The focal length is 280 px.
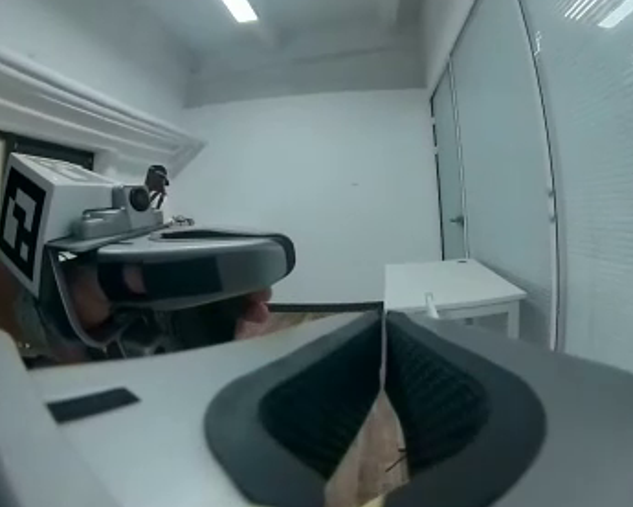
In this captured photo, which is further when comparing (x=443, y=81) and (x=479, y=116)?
(x=443, y=81)

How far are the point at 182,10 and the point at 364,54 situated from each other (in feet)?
7.44

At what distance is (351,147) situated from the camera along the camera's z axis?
2.98 meters

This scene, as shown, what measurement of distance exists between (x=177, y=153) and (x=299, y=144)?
1.72 meters

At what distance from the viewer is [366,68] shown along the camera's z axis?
2.78 metres

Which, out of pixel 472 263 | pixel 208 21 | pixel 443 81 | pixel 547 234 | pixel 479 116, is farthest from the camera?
pixel 208 21

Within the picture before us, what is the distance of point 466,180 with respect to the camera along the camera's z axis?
180.8 centimetres

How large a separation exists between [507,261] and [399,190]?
6.013ft

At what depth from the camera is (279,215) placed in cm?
330.8

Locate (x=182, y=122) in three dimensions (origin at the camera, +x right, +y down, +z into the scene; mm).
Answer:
(-1901, -1659, 3426)

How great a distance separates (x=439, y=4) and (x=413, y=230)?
237.5cm

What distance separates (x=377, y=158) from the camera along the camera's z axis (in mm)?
2939

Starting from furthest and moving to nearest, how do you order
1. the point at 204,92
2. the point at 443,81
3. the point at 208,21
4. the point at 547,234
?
the point at 204,92, the point at 208,21, the point at 443,81, the point at 547,234

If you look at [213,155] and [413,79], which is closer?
[413,79]

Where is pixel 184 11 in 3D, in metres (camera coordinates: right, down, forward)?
(-1.712, -2.594, 2.365)

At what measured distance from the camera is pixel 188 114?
3.41 metres

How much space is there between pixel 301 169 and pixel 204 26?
7.289 ft

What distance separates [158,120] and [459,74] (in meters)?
2.87

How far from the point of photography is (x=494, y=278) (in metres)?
1.33

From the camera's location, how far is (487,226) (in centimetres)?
152.3

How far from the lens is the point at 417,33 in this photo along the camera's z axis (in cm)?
254.5

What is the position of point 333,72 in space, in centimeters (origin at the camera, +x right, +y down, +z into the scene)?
(12.2, -216.1, 288.0)
